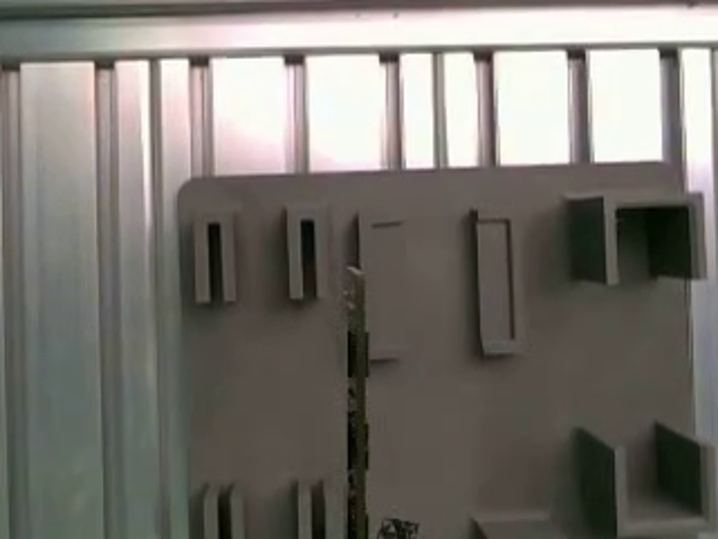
**Determine whether the surface at (705, 423) is located at a distance greater than 60 cm from the camera. (yes/no)**
No

**Between the surface at (167, 37) and the surface at (685, 286), how far is it in cm?**
24

**What distance is the surface at (685, 286) from the camera at in cm?**
38

**Tell me how far into the scene the surface at (463, 436) sits, measured from the camera. Use cm.**
37

**distance from the surface at (463, 436) to the surface at (591, 106) in cm?**
15

**Using depth, how far is the surface at (705, 423) from the surface at (81, 209) in cm?**
27

**Would you say the surface at (591, 106) lies more than 80 cm from where the camera is? (yes/no)**
No

